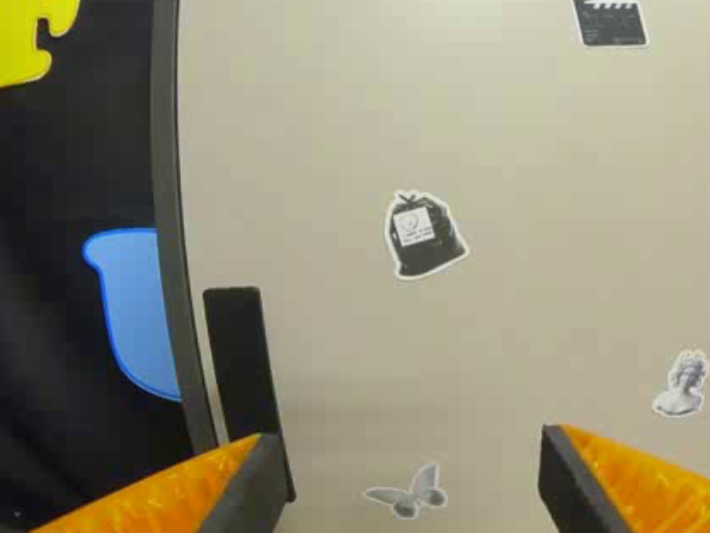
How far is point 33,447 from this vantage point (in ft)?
2.494

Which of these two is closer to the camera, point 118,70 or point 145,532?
point 145,532

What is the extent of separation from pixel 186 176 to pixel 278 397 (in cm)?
14.6

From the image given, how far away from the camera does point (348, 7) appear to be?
0.906 ft

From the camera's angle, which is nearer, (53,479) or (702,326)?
(702,326)

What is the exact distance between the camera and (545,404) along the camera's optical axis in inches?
11.35

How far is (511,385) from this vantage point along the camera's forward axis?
0.946 ft

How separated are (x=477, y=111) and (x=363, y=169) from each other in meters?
0.070

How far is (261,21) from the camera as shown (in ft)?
0.921

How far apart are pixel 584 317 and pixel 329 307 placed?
137mm

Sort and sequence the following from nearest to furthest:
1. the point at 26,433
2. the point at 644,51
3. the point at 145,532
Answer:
the point at 145,532 → the point at 644,51 → the point at 26,433

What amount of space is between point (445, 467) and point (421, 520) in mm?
45

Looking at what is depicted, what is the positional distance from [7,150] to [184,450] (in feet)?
1.962

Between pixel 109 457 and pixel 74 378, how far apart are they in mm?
149

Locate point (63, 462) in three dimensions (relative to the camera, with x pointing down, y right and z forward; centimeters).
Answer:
(37.4, -47.2, 76.3)

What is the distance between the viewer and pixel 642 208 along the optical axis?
0.898ft

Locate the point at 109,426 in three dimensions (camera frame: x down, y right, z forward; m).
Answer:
(0.288, -0.376, 0.767)

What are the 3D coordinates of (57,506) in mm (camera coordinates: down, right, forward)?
(476, -504, 758)

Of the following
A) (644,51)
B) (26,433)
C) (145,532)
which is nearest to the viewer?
(145,532)

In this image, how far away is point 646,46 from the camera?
26.4cm

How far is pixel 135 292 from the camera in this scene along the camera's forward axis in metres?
0.746

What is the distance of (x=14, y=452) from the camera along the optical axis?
0.755 meters

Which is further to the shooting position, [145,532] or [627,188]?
[627,188]
